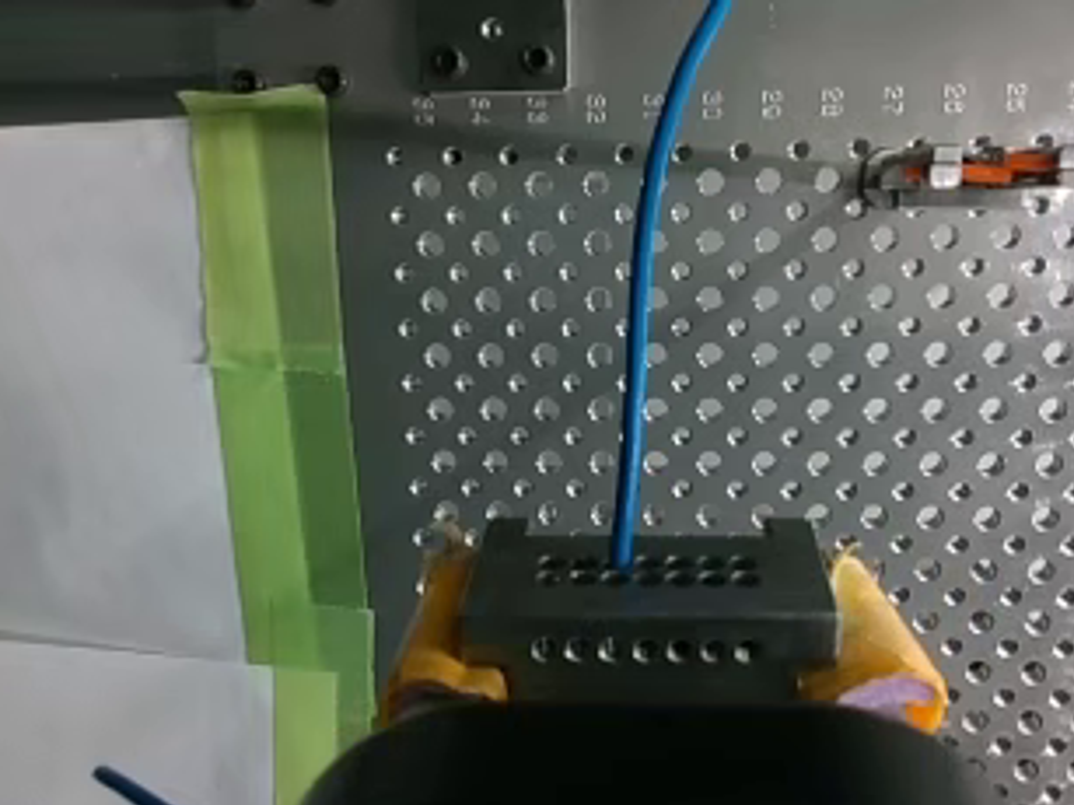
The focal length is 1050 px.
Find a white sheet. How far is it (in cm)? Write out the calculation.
Pixel: (57, 523)
Opposite edges: (64, 127), (64, 638)
Size in pixels = 638 - 127 = 511 px
Actual size: about 19.9 cm
Distance from the camera = focal length * actual size / size in pixels = 1050 * 19.9 / 511 = 40.9 cm
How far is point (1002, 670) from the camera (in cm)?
39.7
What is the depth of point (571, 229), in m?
0.371
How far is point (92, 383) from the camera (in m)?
0.399
